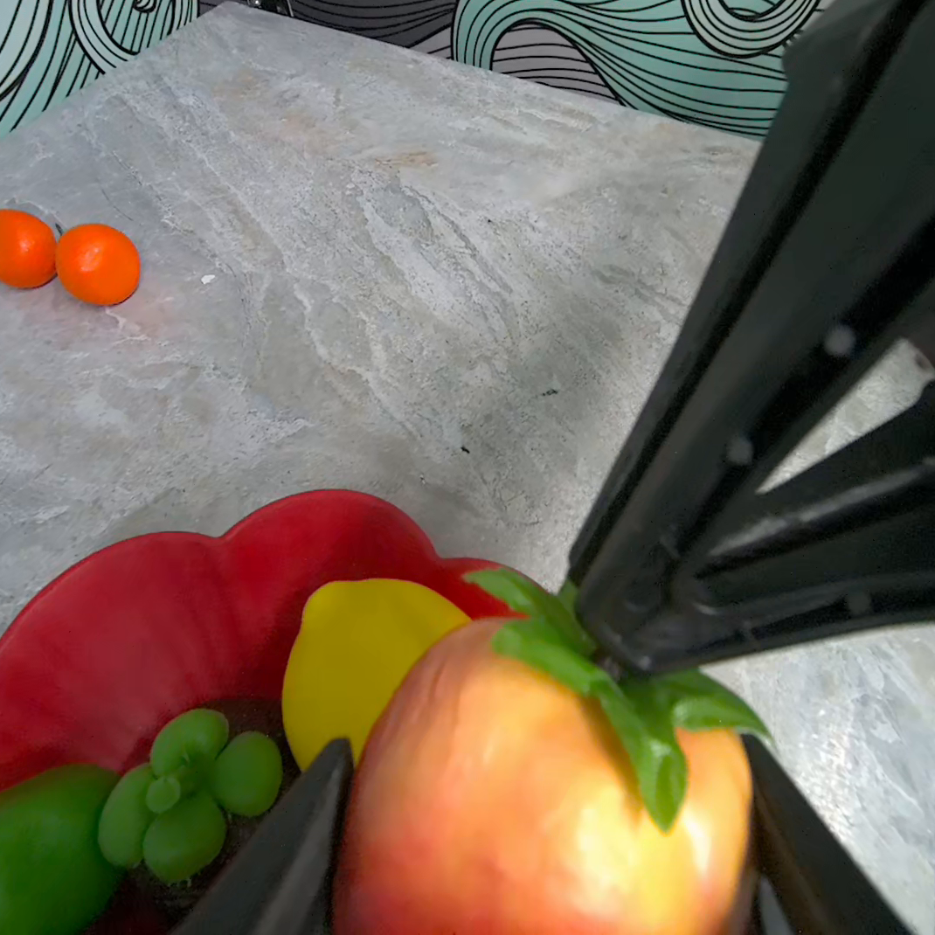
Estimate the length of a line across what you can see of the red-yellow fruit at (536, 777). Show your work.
Physical size ≈ 5.2 cm
Opposite edges: (356, 777), (750, 777)
Size in pixels = 750 - 356 = 394 px
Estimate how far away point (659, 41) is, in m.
0.536
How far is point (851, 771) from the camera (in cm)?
23.8
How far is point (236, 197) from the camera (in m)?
0.430
